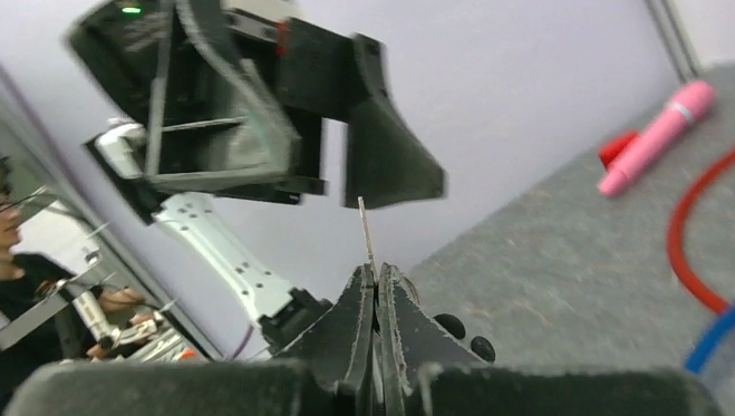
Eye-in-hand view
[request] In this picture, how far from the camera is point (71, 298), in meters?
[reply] approx. 0.808m
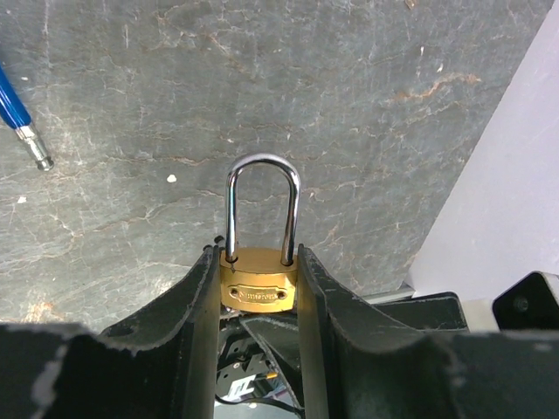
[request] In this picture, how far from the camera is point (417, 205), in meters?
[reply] approx. 0.543m
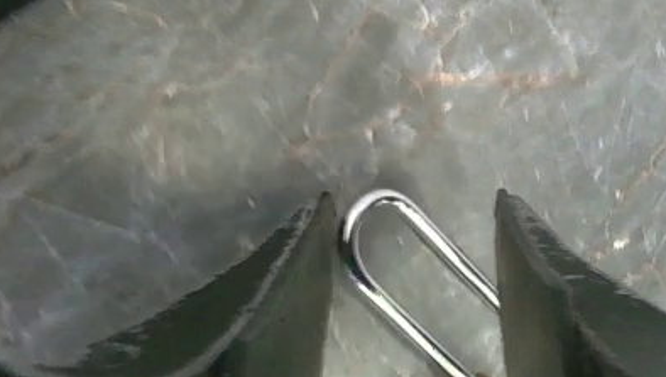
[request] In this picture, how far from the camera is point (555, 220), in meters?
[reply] approx. 0.187m
